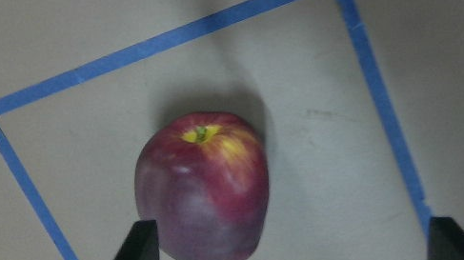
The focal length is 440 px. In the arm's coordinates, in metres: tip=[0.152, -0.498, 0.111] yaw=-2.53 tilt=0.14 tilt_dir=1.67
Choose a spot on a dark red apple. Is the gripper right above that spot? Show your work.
Dark red apple: at (201, 172)
Spot straight below the gripper: (289, 123)
Gap right in the picture ≈ -0.045 m
Gap up in the picture ≈ -0.008 m
Picture right, in the arm's axes = (cos(yaw), sin(yaw)) = (cos(-2.53), sin(-2.53)) = (-0.819, -0.574)
Picture up, in the arm's axes = (-sin(yaw), cos(yaw)) = (0.574, -0.819)
Move = gap right × picture right + gap up × picture up = -0.045 × (-0.819, -0.574) + (-0.008) × (0.574, -0.819) = (0.032, 0.032) m
Goal = tip + move = (0.152, -0.498) + (0.032, 0.032) = (0.184, -0.466) m
Length of the move = √(0.032² + 0.032²) = 0.045 m
Lined up (within 0.02 m)? 0.045 ≥ 0.02, so no
